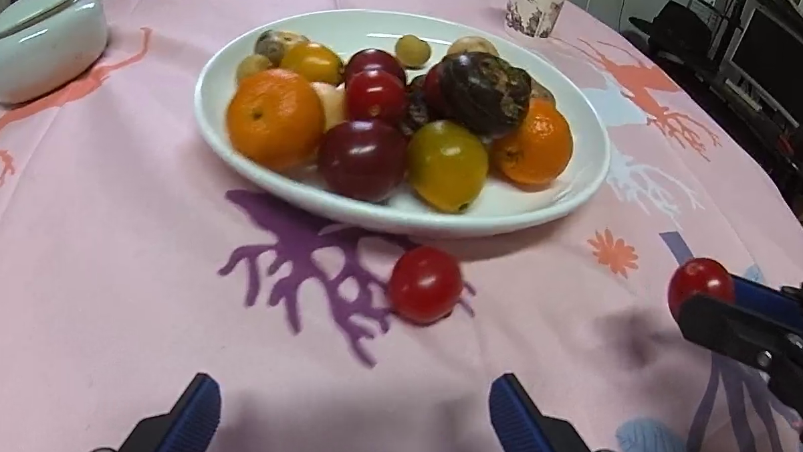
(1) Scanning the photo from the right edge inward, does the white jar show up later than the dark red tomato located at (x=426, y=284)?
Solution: yes
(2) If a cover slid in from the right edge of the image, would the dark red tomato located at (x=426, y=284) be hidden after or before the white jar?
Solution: before
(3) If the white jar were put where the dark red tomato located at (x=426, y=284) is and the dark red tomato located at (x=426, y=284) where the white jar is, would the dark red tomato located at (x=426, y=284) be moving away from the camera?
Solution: yes
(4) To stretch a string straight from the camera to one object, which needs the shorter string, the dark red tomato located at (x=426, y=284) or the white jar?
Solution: the dark red tomato
